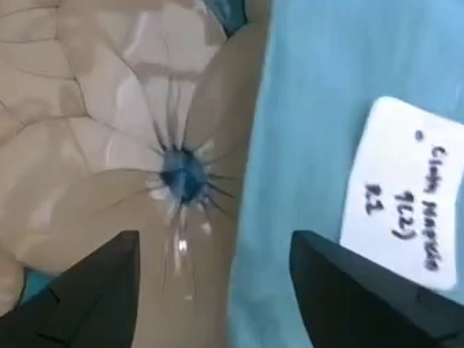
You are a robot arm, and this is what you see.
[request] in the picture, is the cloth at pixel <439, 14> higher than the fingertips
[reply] Yes.
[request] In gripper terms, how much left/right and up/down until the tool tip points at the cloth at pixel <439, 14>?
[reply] Move 7.8 cm right and 5.3 cm up to align with the cloth at pixel <439, 14>.
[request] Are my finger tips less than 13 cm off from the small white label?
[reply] Yes.
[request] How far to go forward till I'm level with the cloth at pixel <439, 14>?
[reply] I'd say 6.0 cm.
